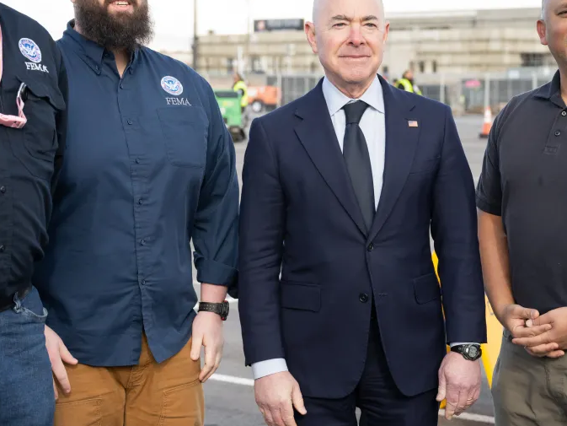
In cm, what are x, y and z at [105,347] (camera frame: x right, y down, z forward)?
(-59, 45, 316)

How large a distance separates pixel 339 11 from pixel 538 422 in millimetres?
1559

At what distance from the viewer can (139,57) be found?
3.42m

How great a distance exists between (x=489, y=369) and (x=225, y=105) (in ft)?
69.7

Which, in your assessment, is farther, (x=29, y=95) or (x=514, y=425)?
(x=514, y=425)

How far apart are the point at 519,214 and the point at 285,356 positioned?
93 centimetres

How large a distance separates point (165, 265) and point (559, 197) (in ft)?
4.40

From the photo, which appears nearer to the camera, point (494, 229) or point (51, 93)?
point (51, 93)

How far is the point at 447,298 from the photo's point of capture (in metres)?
3.18

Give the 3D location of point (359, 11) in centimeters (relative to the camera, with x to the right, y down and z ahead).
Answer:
(25, -67, 310)

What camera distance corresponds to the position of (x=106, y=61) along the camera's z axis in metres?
3.32

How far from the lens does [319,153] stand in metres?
3.14

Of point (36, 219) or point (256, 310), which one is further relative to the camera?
point (256, 310)

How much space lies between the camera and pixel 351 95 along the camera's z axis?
3238 millimetres

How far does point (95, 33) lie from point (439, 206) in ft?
4.38

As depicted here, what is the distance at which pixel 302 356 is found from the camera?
317 cm

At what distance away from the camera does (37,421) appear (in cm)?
273

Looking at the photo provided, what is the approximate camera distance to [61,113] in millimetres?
2960

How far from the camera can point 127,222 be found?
317 cm

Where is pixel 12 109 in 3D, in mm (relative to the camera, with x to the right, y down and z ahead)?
(-763, -291, 2636)

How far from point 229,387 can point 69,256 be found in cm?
311
